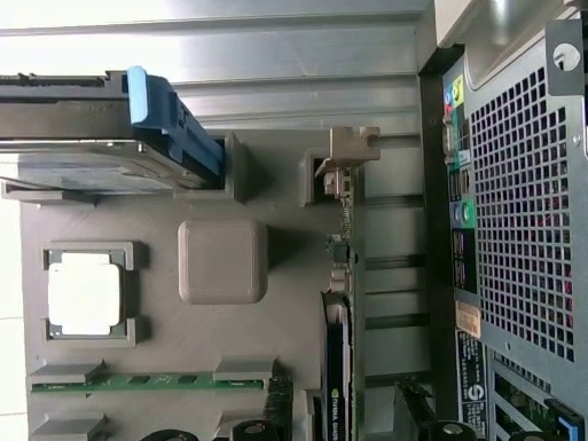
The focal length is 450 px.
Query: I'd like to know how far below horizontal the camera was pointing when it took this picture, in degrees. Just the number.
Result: 86
